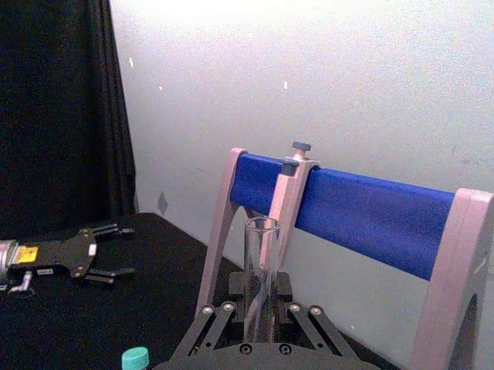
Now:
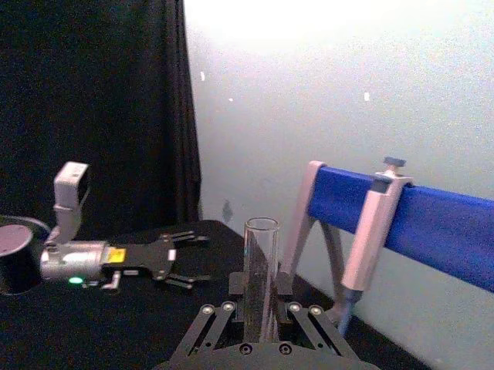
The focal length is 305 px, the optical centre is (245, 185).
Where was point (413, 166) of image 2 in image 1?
[327, 151]
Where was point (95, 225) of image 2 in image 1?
[17, 224]
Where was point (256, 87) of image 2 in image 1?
[185, 76]
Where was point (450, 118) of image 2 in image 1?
[355, 105]
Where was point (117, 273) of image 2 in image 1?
[28, 273]
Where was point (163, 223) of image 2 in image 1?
[96, 220]
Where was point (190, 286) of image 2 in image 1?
[111, 280]
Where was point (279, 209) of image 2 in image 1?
[212, 198]
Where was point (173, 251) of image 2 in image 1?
[94, 246]
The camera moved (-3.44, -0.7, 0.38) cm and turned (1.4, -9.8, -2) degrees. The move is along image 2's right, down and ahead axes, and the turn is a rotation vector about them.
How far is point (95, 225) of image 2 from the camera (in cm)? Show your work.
Match in image 1: (17, 224)
Lens distortion: small
With the camera's turn undone = (17, 224) rotated by (-1.4, 9.8, 2) degrees = (88, 221)
Shift in x = 88 - 95 = -7 px, too small to triangulate
Depth ~ 99.8 cm
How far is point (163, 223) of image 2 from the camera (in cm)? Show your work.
Match in image 1: (96, 220)
Lens distortion: small
With the camera's turn undone = (96, 220) rotated by (-1.4, 9.8, 2) degrees = (155, 221)
Shift in x = 155 - 163 = -8 px, too small to triangulate
Depth ~ 112.2 cm
